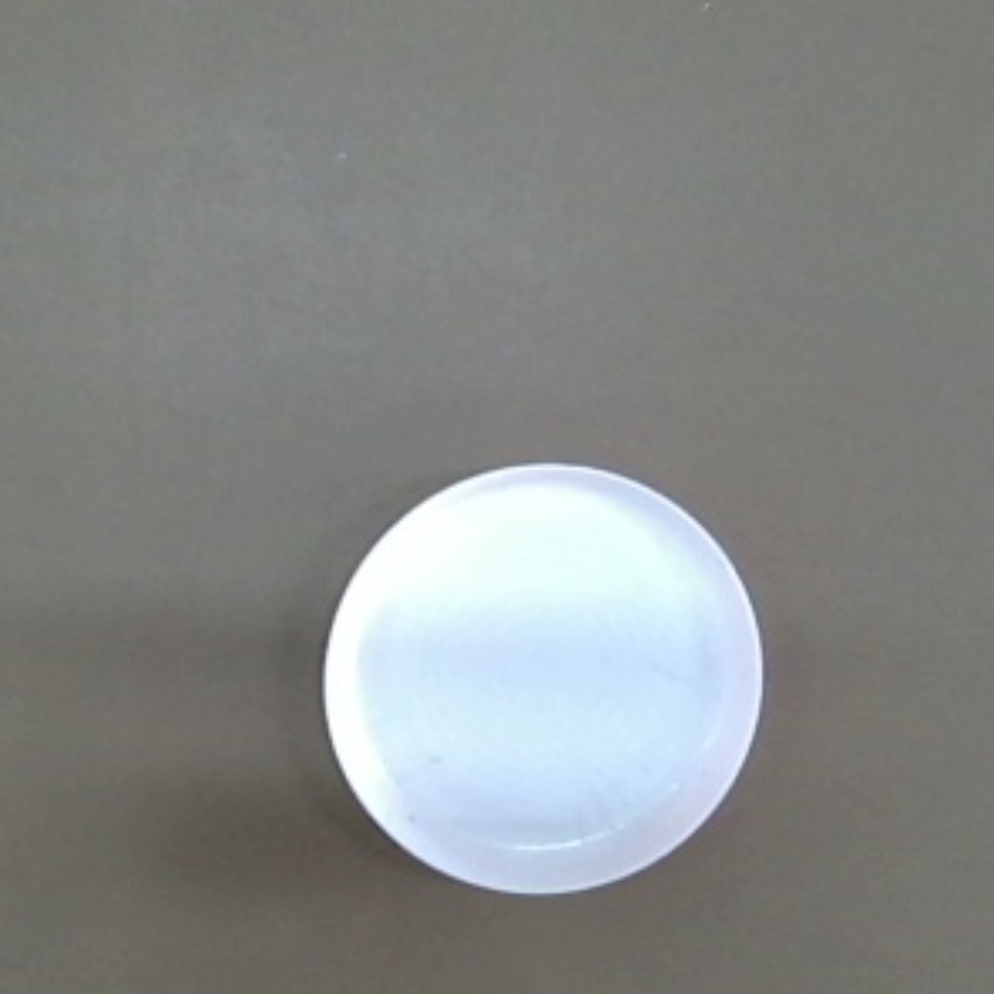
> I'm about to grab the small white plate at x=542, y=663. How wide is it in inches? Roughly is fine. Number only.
7
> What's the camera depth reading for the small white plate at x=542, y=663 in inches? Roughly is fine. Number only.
22
